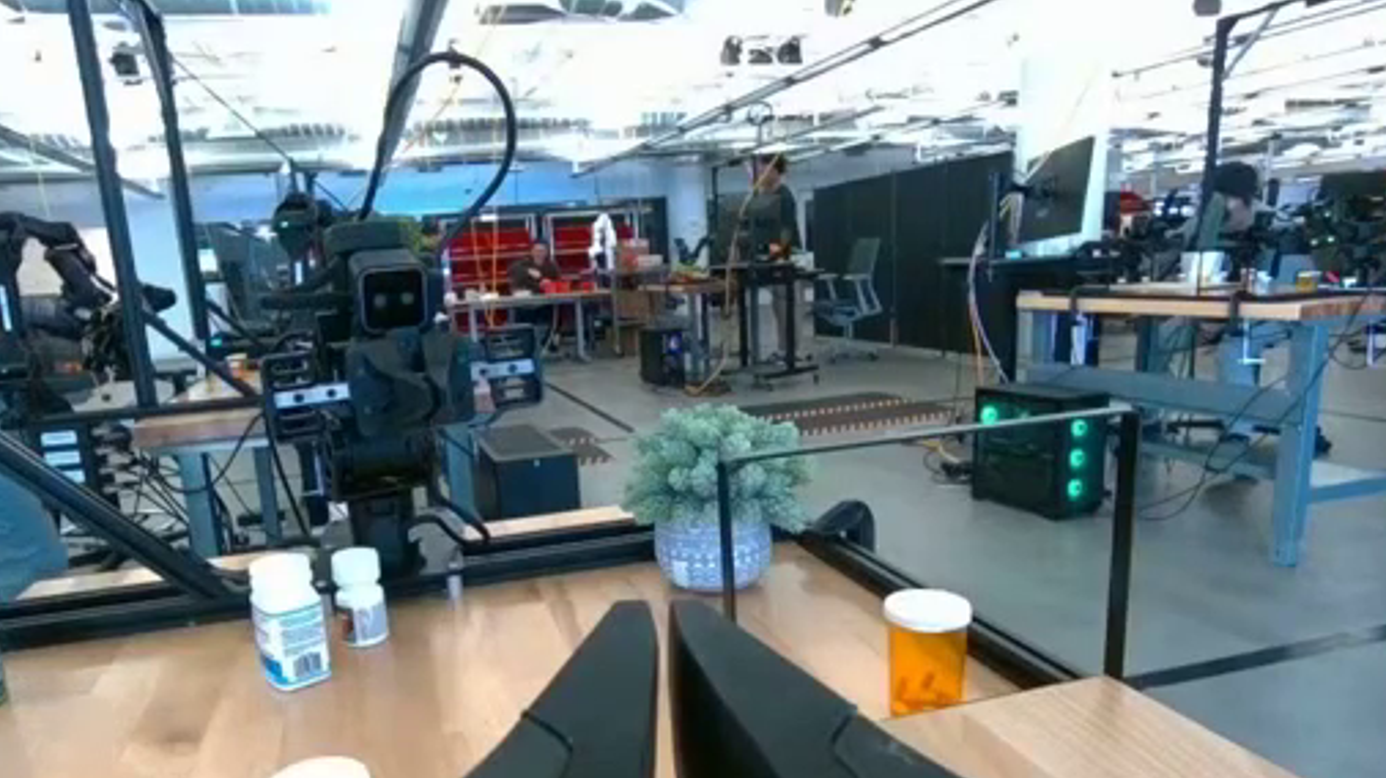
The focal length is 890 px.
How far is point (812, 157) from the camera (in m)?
5.425
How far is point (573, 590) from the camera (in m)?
0.741
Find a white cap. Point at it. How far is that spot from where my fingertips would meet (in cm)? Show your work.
Where the fingertips would meet: pixel (677, 641), depth ≈ 10.9 cm
White cap: pixel (932, 612), depth ≈ 47.8 cm
Ahead = object depth - fingertip depth = 47.8 - 10.9 = 36.9 cm
Right of the fingertips ≈ 17.4 cm
Down from the fingertips ≈ 4.8 cm
Straight-line distance = √(ahead² + right² + down²) = √(36.9² + 17.4² + 4.8²) = 41.1 cm
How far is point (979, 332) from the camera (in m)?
4.252
